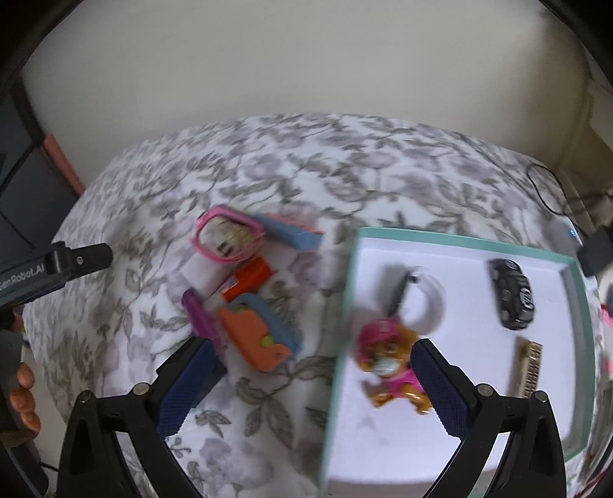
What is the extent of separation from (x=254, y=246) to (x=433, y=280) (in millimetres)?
157

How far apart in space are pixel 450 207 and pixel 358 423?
0.237m

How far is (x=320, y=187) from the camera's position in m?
0.275

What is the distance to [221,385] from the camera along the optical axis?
177 mm

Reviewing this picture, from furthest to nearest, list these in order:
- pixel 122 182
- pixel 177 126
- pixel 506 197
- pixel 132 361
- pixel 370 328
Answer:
pixel 177 126, pixel 122 182, pixel 506 197, pixel 132 361, pixel 370 328

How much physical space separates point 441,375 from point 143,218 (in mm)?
414

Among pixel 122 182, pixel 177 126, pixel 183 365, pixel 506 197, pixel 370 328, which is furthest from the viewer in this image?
pixel 177 126

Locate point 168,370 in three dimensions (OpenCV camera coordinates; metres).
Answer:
(-0.054, 0.038, 0.072)

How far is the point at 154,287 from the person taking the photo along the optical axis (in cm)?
23.8

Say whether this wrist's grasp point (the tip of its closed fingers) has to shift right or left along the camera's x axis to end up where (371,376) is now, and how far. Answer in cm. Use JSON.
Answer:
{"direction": "right", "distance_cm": 4.6}

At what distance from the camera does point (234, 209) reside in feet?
0.917

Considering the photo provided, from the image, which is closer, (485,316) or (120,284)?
(485,316)

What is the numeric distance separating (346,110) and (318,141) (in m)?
0.132

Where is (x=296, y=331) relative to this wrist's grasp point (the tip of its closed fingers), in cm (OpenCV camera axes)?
(-1.3, 1.6, 6.6)

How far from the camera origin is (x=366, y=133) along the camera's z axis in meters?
0.334

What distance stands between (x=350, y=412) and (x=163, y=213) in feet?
1.153

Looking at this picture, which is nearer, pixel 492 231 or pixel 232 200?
pixel 492 231

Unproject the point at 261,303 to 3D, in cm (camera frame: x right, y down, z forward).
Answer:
(-4.1, 2.8, 19.4)

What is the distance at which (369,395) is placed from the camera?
0.158 meters

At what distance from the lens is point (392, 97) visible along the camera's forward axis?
13.25 inches

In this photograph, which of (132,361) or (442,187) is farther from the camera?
(442,187)

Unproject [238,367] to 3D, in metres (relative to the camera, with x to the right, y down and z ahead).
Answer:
(-0.062, 0.084, 0.185)

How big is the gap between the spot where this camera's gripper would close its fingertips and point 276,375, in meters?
0.075

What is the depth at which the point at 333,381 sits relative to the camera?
0.171m

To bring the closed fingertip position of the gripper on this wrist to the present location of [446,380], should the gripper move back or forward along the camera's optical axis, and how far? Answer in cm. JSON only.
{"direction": "back", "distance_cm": 5.9}

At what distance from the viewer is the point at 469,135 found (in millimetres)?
336

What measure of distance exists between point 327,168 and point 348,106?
0.210m
